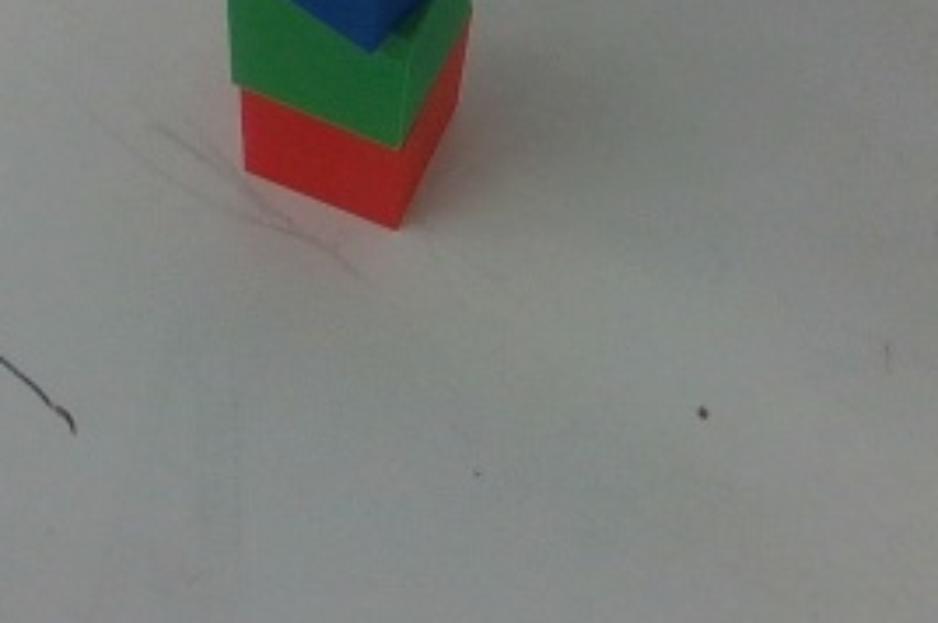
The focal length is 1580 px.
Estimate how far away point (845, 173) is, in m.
0.491
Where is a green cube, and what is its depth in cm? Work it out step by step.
Position in the image: (362, 89)
Endpoints: (231, 61), (448, 46)
Span in the image = sqrt((448 - 231)^2 + (61 - 46)^2) = 218 px
True span: about 6.0 cm
Distance = focal length * true span / span in the image = 1580 * 6.0 / 218 = 43.5 cm
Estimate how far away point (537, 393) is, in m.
0.447
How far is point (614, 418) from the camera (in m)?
0.445
